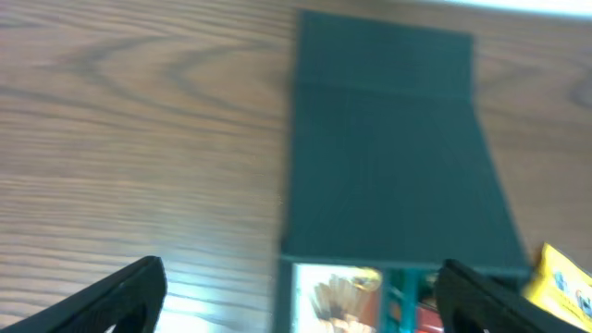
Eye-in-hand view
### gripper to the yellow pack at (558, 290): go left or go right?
The lateral correction needed for the yellow pack at (558, 290) is to the right.

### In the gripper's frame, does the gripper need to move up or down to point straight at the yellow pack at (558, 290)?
To aim directly at the yellow pack at (558, 290), the end effector must shift, in its own frame, down.

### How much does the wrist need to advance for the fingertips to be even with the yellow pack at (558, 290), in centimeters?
In the gripper's forward direction, the gap from the tips to the yellow pack at (558, 290) measures 14.4 centimeters.

